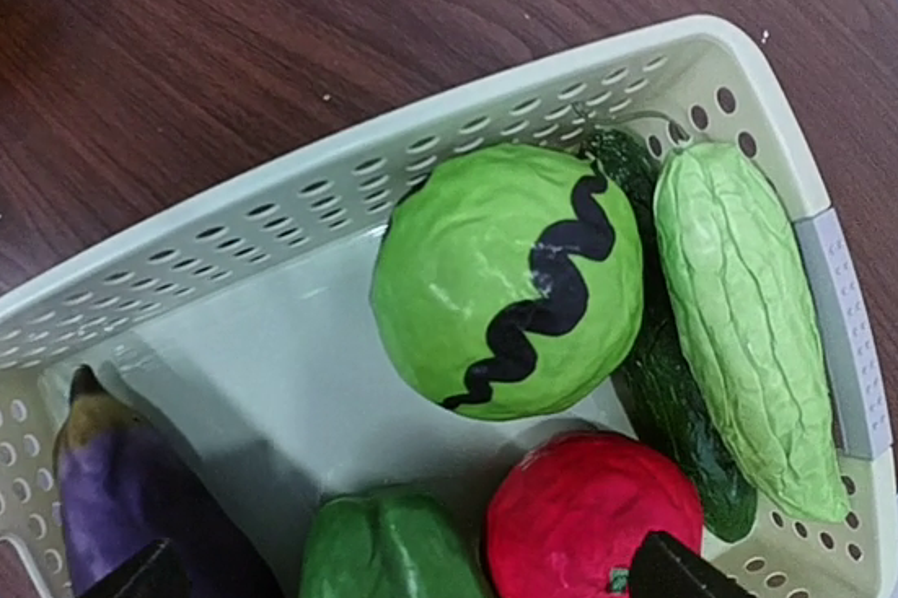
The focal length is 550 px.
Should a stitched panorama frame go on the left or right edge to reveal more space on the side of the gripper opposite the bumpy green gourd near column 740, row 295?
1) left
2) right
=> 1
If you cut the picture in two and binned the half with the bumpy green gourd, which half, right or left, did you bin?
1) left
2) right
=> 2
